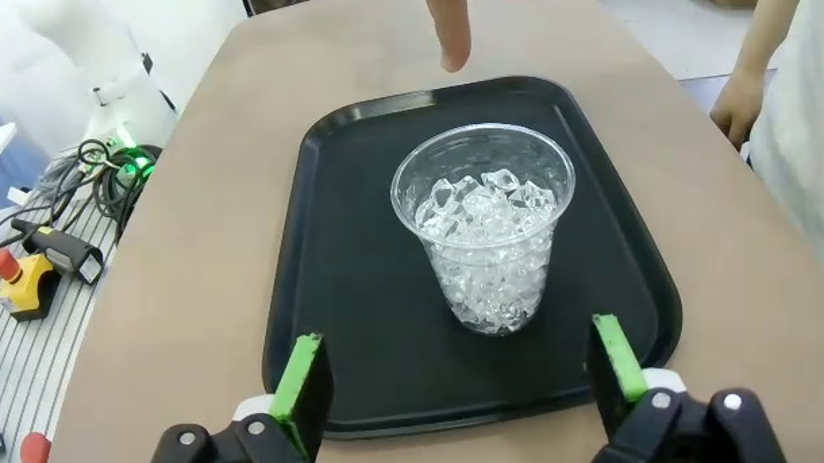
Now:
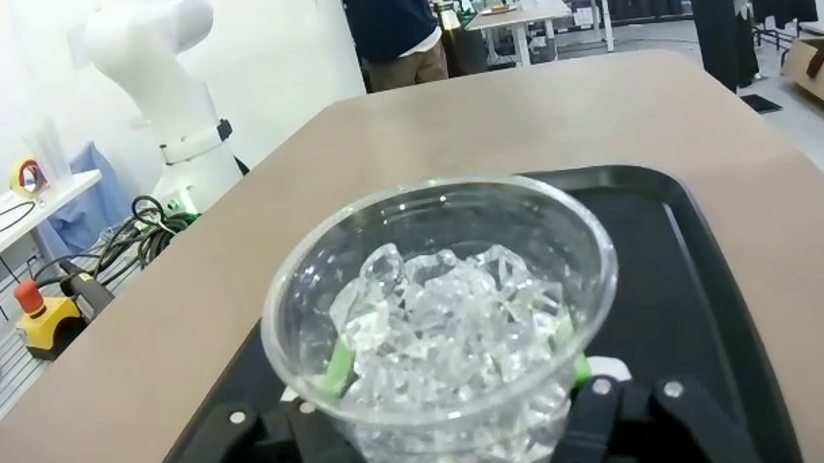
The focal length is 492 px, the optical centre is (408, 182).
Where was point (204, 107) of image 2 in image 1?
[129, 45]
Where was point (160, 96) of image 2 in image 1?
[89, 43]
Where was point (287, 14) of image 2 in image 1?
out of view
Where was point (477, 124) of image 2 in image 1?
[392, 41]
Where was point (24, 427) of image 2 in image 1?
[102, 371]
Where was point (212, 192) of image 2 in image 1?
[147, 123]
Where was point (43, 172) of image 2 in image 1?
out of view
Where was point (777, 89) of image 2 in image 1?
out of view
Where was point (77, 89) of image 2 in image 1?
out of view
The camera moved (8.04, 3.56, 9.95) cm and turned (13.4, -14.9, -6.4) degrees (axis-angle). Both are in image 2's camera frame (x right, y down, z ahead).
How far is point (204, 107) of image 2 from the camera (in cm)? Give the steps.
In image 1: (129, 45)
Lens distortion: too large to triangulate
Depth by eye ~ 71.6 cm
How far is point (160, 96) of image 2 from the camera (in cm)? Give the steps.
In image 1: (89, 43)
Lens distortion: too large to triangulate
Depth by eye ~ 65.8 cm
